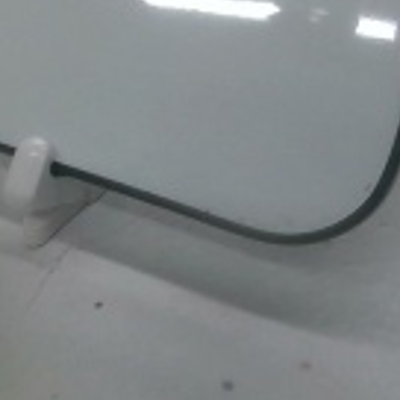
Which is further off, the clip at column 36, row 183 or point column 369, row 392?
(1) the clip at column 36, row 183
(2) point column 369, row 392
(1) the clip at column 36, row 183
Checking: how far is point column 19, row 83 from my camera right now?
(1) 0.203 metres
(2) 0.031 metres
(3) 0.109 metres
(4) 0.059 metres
(1) 0.203 metres
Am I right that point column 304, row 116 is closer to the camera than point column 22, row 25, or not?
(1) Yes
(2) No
(1) Yes
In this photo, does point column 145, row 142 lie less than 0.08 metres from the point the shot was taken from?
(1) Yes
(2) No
(2) No
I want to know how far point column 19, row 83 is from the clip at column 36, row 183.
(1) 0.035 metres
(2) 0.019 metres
(1) 0.035 metres
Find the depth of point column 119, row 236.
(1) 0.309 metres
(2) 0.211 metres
(2) 0.211 metres
